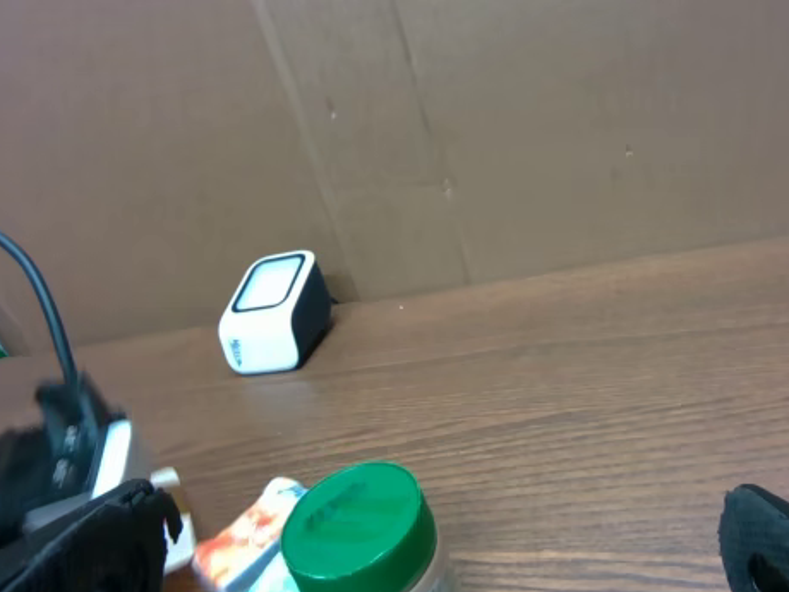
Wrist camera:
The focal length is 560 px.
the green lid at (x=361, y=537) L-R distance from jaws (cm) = left 4
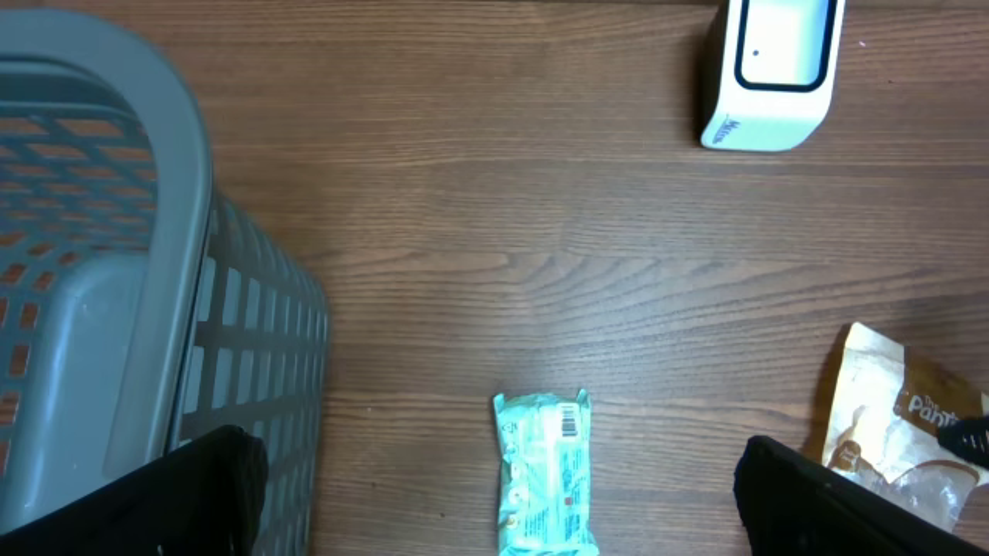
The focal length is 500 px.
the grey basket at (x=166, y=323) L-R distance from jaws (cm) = left 10
